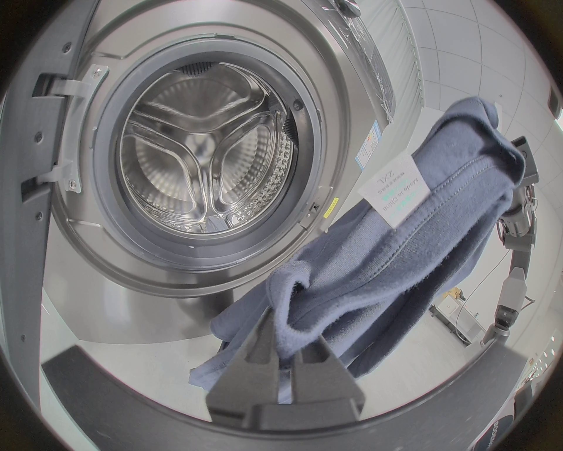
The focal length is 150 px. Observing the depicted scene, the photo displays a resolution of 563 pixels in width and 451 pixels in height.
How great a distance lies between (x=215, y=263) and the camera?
0.799ft

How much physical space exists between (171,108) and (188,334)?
23.11 inches

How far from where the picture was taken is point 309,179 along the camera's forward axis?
0.870 ft

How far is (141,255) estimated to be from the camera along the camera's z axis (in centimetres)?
16.0

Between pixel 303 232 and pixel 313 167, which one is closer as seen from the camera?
pixel 313 167

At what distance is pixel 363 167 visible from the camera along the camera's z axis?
33.8 centimetres

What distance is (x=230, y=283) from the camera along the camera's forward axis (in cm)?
29.3

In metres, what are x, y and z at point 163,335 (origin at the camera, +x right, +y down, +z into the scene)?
(-0.286, 0.267, 0.261)

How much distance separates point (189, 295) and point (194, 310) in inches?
2.42

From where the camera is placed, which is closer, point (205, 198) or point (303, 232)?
point (303, 232)

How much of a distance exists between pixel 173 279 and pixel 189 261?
0.046 meters

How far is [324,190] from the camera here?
0.307 m

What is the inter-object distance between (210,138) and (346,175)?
0.369 metres

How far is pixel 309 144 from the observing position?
23.3 centimetres

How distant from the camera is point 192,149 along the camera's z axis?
1.168 ft

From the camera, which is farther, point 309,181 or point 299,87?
point 309,181

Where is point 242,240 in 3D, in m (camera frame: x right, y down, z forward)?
(-0.078, 0.029, 0.299)

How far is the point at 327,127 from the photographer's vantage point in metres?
0.227

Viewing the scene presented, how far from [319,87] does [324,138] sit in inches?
3.31

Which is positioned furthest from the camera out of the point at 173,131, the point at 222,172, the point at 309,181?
the point at 222,172

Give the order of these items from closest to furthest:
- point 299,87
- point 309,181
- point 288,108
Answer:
point 299,87
point 288,108
point 309,181

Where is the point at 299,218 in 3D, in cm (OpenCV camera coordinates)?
(3.7, -1.5, 30.8)

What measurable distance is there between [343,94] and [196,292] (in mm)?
438
